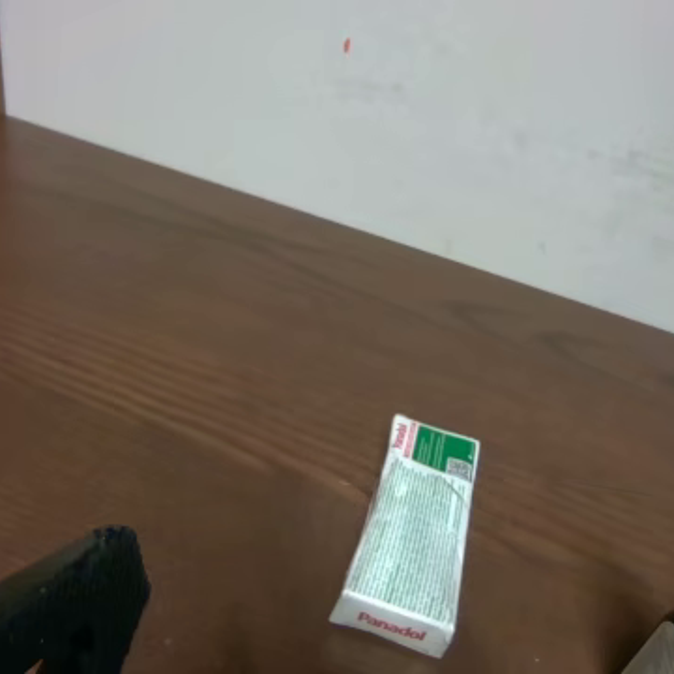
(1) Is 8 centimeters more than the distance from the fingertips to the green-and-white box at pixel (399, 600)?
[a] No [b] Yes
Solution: [a]
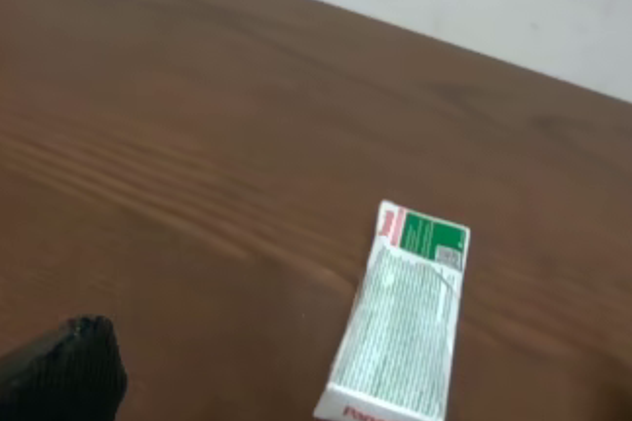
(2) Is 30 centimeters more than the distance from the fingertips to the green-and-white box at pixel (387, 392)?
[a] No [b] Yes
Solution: [b]
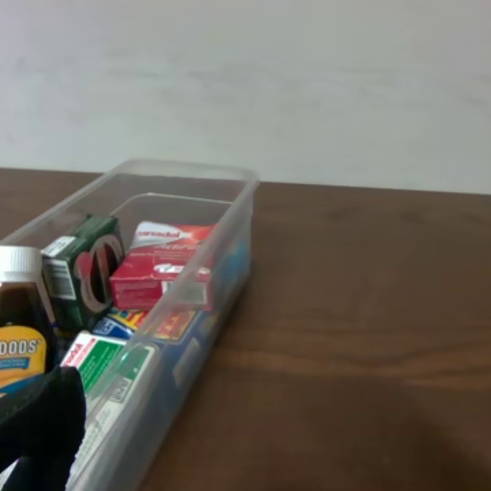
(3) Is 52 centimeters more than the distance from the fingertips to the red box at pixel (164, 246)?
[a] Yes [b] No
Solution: [a]
